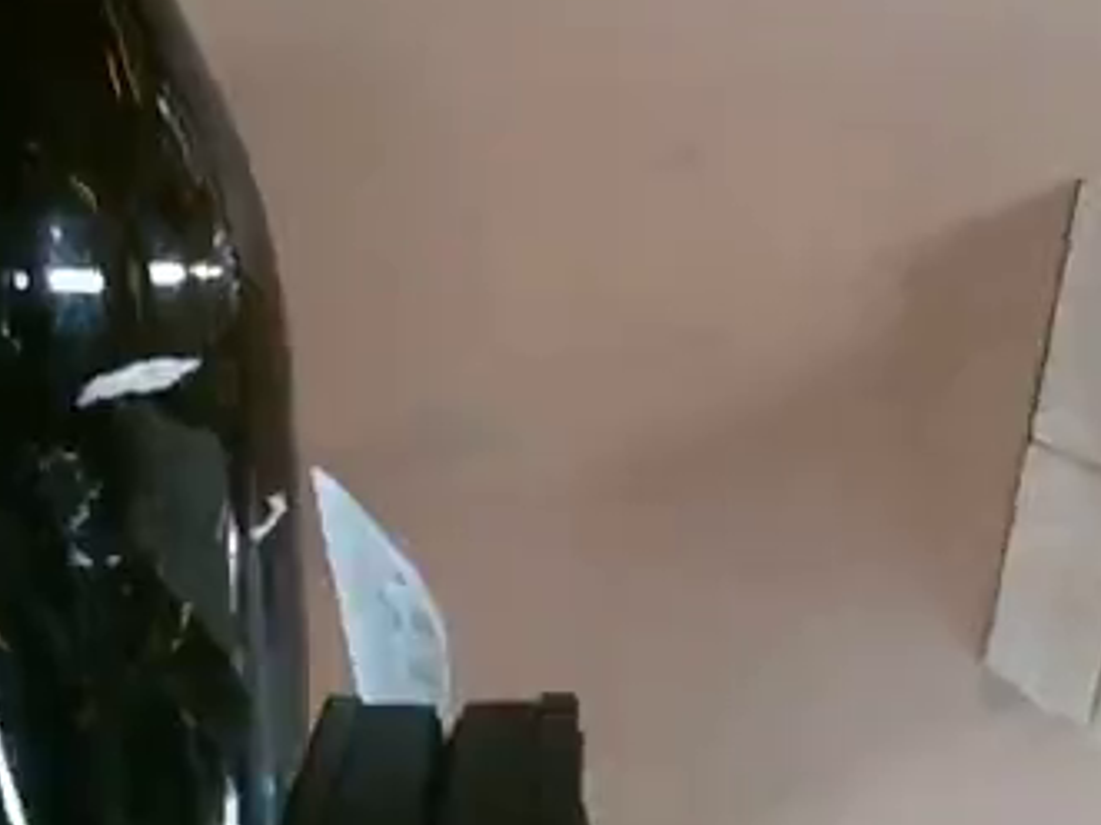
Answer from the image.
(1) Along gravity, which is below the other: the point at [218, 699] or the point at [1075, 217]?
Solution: the point at [1075, 217]
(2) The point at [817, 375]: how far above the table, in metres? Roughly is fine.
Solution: 0.00 m
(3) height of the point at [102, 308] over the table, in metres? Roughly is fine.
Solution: 0.08 m
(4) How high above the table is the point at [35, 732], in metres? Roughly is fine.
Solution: 0.08 m
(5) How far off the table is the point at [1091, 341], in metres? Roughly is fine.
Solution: 0.02 m
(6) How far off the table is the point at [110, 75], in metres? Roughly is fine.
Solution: 0.06 m
